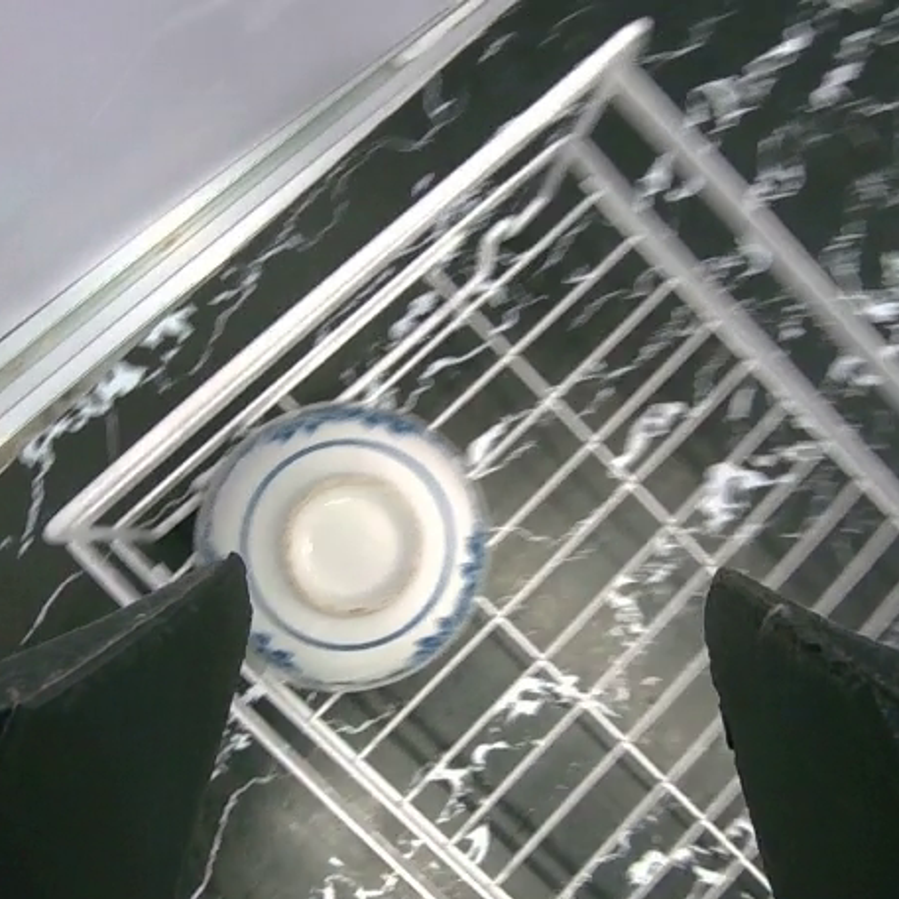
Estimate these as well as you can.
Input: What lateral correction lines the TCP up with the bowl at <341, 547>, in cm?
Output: Left: 4.7 centimetres
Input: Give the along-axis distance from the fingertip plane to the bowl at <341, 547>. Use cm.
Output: Approx. 6.9 centimetres
